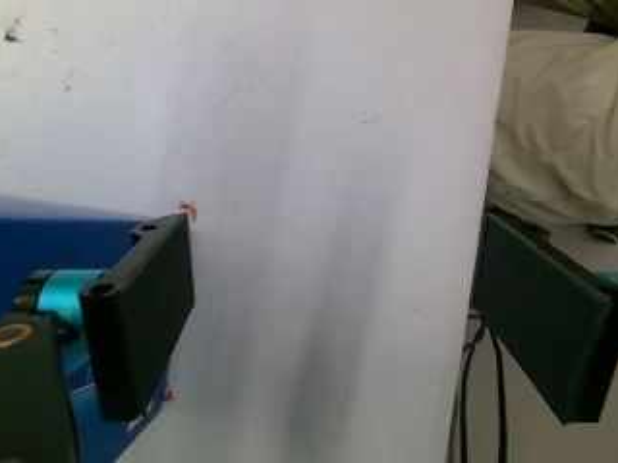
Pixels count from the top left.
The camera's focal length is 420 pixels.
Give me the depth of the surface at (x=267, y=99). approx. 21.3 cm
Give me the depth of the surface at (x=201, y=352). approx. 21.3 cm
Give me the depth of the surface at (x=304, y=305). approx. 21.1 cm
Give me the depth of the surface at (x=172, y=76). approx. 21.5 cm
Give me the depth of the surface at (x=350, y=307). approx. 21.0 cm
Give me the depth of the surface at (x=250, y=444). approx. 21.1 cm
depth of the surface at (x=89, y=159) approx. 21.7 cm
